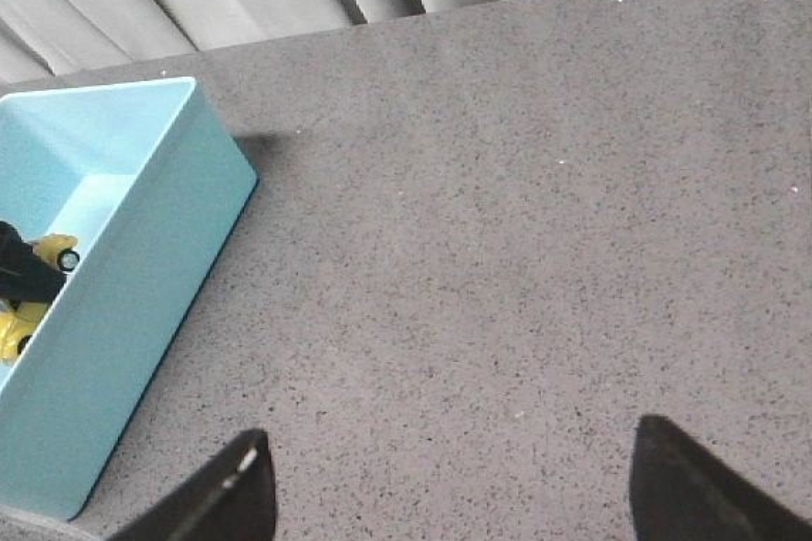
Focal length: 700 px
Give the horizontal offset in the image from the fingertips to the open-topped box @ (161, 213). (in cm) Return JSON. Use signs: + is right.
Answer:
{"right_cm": -21.0}
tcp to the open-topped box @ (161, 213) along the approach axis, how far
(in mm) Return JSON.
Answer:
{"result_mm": 386}
